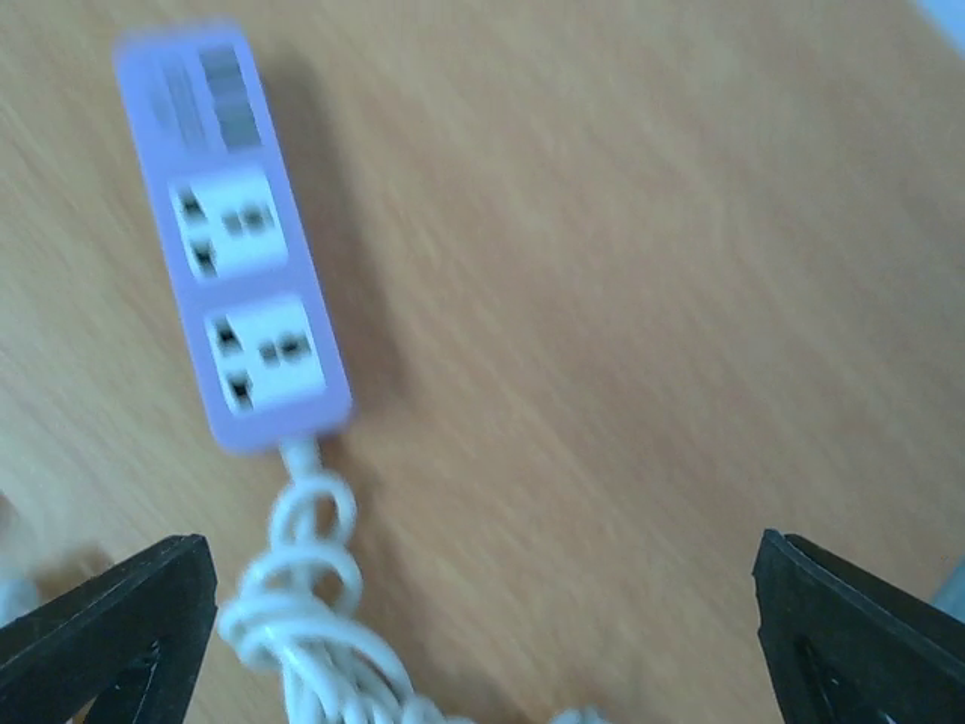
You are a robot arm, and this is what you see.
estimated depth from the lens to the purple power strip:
211 mm.
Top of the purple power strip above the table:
28 mm.
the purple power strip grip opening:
48 mm.
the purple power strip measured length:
160 mm.
